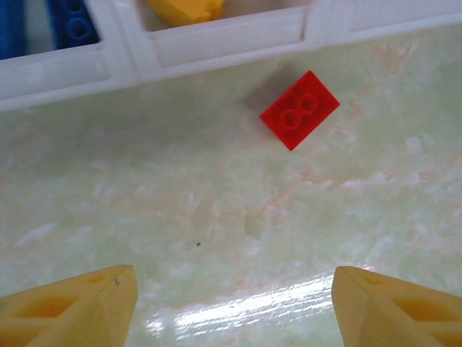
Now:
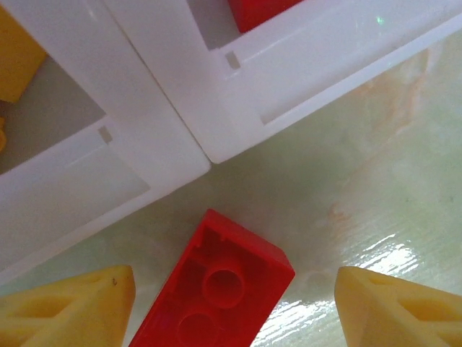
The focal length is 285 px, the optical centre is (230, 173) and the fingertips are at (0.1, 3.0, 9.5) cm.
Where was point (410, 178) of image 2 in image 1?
[391, 99]
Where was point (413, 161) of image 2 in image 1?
[394, 92]
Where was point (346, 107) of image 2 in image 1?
[370, 56]
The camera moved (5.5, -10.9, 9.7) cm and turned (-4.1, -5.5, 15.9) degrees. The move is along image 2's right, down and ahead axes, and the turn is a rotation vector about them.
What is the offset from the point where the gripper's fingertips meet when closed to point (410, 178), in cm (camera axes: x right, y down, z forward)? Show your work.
Same point in image 1: (391, 99)
Lens distortion: small
With the camera's turn undone = (391, 99) rotated by (4.1, 5.5, -15.9) degrees = (402, 23)
Disparity in y = 23 − 178 = -155 px
Pixels from centre = 23 − 173 = -150 px
Depth = (focal length × move down − pixels from centre × move ahead) ÷ disparity = (285 × (-10.9) − (-150) × 9.7) ÷ (-155) = (-3106.5 − (-1455)) ÷ (-155) = -1651.5 ÷ (-155) = 10.7 cm
Right of the camera = (x − centre x) × depth ÷ focal length = (410 − 230) × 10.7 ÷ 285 = 6.8 cm
Down from the camera = (y − centre y) × depth ÷ focal length = (178 − 173) × 10.7 ÷ 285 = 0.2 cm
Offset = (right, down, depth) − fingertips = (6.8, 0.2, 10.7) − (0.1, 3.0, 9.5) = (6.7, -2.8, 1.2) cm
If I closed now, would that point be between the fingertips? no
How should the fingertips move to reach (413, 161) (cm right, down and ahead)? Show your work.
Same point in image 1: (394, 92)
Lens distortion: small
With the camera's turn undone = (394, 92) rotated by (4.1, 5.5, -15.9) degrees = (403, 14)
Disparity in y = 14 − 161 = -147 px
Pixels from centre = 14 − 173 = -159 px
Depth = (focal length × move down − pixels from centre × move ahead) ÷ disparity = (285 × (-10.9) − (-159) × 9.7) ÷ (-147) = (-3106.5 − (-1542.3)) ÷ (-147) = -1564.2 ÷ (-147) = 10.6 cm
Right of the camera = (x − centre x) × depth ÷ focal length = (413 − 230) × 10.6 ÷ 285 = 6.8 cm
Down from the camera = (y − centre y) × depth ÷ focal length = (161 − 173) × 10.6 ÷ 285 = -0.4 cm
Offset = (right, down, depth) − fingertips = (6.8, -0.4, 10.6) − (0.1, 3.0, 9.5) = (6.7, -3.4, 1.1) cm
If I closed now, would that point be between the fingertips? no
